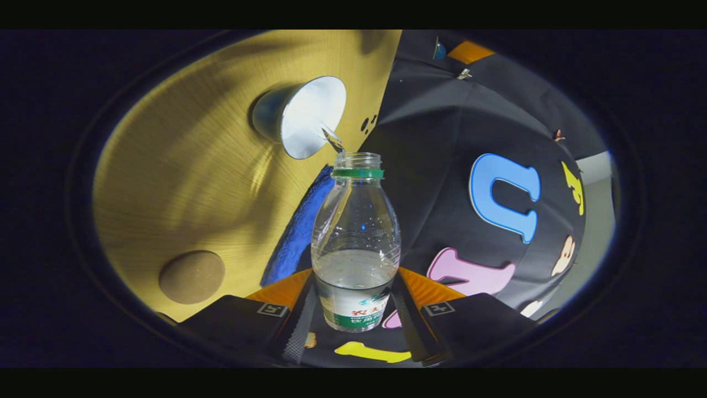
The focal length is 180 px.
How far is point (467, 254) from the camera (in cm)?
46.6
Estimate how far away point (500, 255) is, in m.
0.423
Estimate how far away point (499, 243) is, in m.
0.435
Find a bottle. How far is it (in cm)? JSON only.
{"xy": [357, 230], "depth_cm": 10.5}
